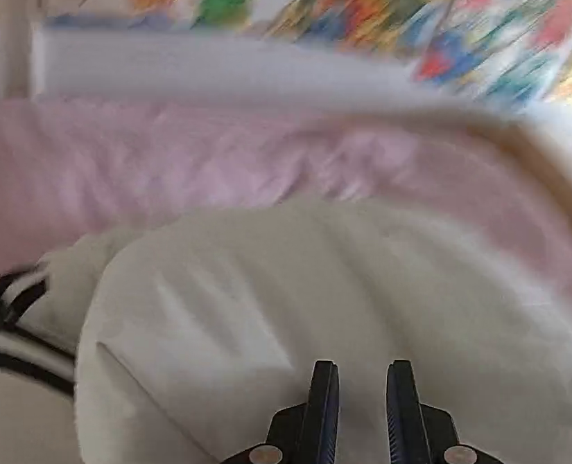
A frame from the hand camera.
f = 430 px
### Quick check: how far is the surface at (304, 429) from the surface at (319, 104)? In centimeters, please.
58.1 cm

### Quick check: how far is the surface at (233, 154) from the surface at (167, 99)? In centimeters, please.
16.4 cm

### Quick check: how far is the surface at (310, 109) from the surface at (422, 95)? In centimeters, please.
19.0 cm

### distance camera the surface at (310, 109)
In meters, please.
0.609 m

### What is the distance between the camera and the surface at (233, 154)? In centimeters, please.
46.4 cm

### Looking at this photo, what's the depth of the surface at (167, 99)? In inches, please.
21.5 in

